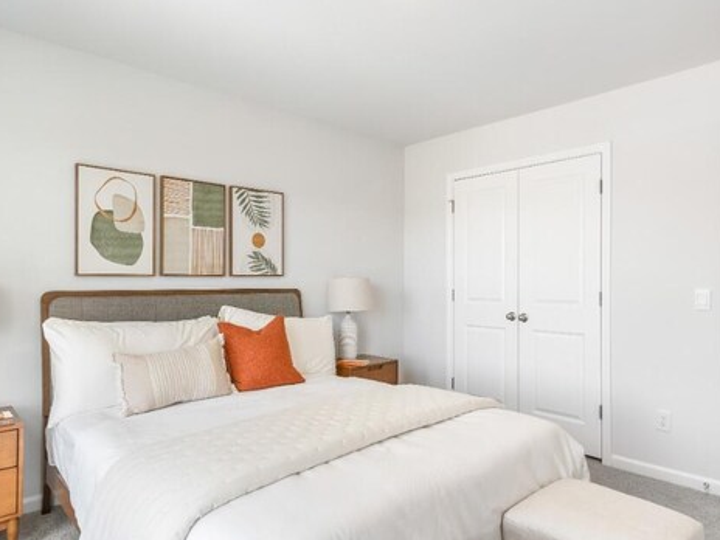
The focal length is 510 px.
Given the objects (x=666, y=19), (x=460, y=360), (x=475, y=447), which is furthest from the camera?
(x=460, y=360)

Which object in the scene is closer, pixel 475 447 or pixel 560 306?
pixel 475 447

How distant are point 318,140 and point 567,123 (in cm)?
184

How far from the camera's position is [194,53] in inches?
112

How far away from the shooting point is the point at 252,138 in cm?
359

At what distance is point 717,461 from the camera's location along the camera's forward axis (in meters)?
2.79

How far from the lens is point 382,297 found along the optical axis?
4.48 metres

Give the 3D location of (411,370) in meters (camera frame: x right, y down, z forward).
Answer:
(0.48, 0.90, 4.55)

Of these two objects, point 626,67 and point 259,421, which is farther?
point 626,67

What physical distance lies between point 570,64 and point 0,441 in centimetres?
338

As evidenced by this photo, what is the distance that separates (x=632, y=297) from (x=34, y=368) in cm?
347

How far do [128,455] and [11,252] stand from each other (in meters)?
1.48

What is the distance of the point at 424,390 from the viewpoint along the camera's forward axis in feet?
8.38

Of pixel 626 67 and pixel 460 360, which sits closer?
pixel 626 67

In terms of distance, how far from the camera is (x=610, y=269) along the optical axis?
3.27m

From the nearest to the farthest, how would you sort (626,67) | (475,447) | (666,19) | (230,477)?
(230,477)
(475,447)
(666,19)
(626,67)

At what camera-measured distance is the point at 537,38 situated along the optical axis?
2572 mm

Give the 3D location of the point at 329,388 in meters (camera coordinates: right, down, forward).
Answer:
(-0.16, 0.65, 2.77)

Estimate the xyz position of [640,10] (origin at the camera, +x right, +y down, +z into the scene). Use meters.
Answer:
(1.29, -1.20, 2.29)

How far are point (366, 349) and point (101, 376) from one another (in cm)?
230

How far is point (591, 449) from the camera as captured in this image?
3365mm

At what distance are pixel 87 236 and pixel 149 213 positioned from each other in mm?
365

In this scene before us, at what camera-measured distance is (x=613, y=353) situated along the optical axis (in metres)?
3.25
